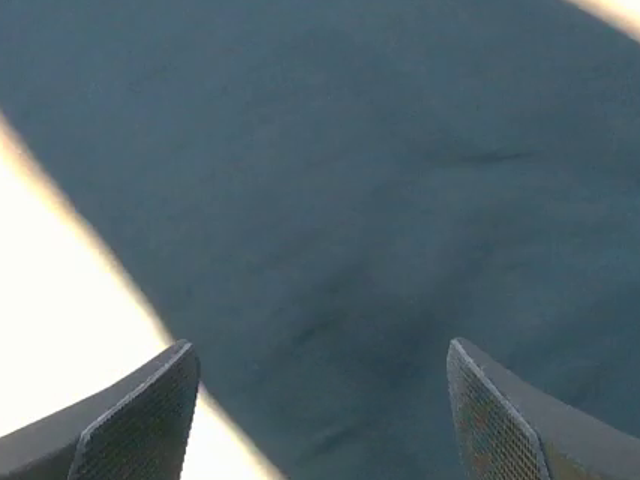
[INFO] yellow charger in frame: no
[INFO] depth reading for the surface at column 185, row 405 (meters): 0.14
[INFO] nearer item, the surface at column 546, row 312 vs the surface at column 96, row 114: surface at column 546, row 312
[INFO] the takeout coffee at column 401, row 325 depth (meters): takeout coffee not visible
[INFO] camera depth of the cloth at column 427, row 183 (meters): 0.30
